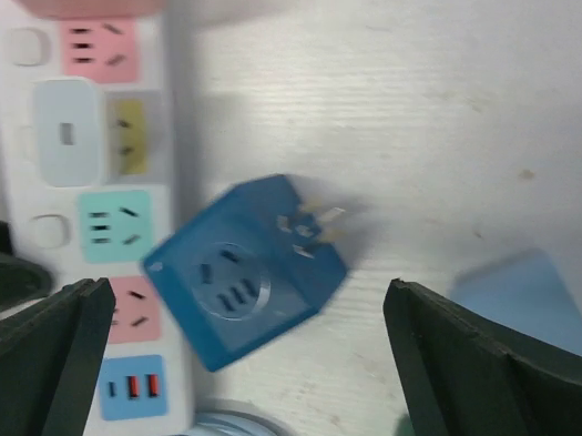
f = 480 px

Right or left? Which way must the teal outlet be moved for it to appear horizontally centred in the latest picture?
right
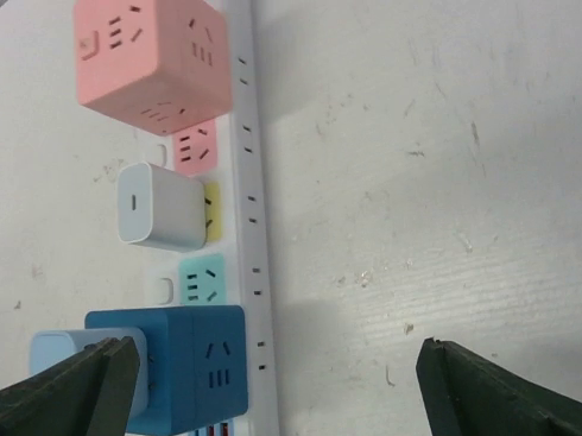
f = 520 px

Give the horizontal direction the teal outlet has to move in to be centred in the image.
right
